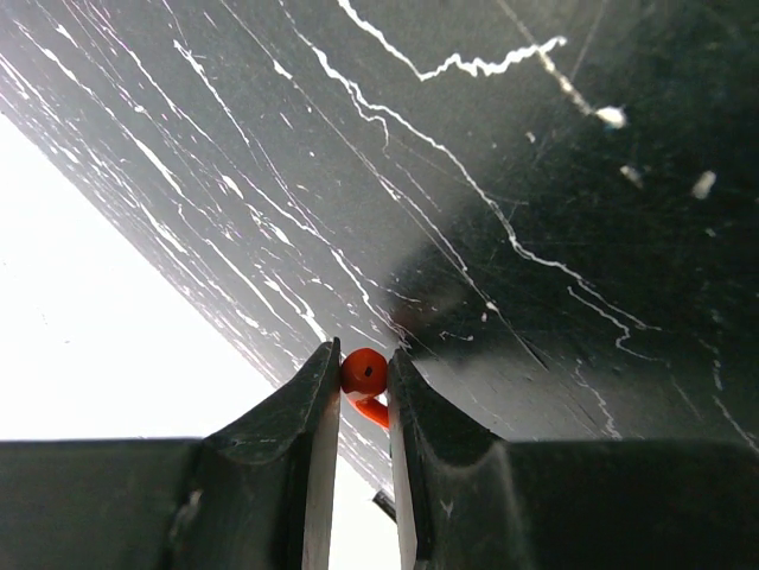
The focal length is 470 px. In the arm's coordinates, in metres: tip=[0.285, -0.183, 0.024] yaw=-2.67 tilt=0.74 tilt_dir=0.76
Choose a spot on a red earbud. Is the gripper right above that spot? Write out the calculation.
Red earbud: pixel (364, 367)
Going straight down, the gripper lands at: (377, 334)
Offset right in the picture ≈ 0.007 m, after correcting for the viewing angle (in raw pixels, the point is left of the landing spot)
Offset up in the picture ≈ 0.010 m, after correcting for the viewing angle (in raw pixels, the point is below the landing spot)
Picture right, in the arm's axes = (cos(yaw), sin(yaw)) = (cos(-2.67), sin(-2.67)) = (-0.891, -0.454)
Picture up, in the arm's axes = (-sin(yaw), cos(yaw)) = (0.454, -0.891)
Move = offset right × picture right + offset up × picture up = 0.007 × (-0.891, -0.454) + 0.010 × (0.454, -0.891) = (-0.002, -0.012) m
Goal = tip + move = (0.285, -0.183) + (-0.002, -0.012) = (0.283, -0.195) m
Distance to move = √((-0.002)² + (-0.012)²) = 0.012 m
Lined up (within 0.02 m)? 0.012 < 0.02, so yes
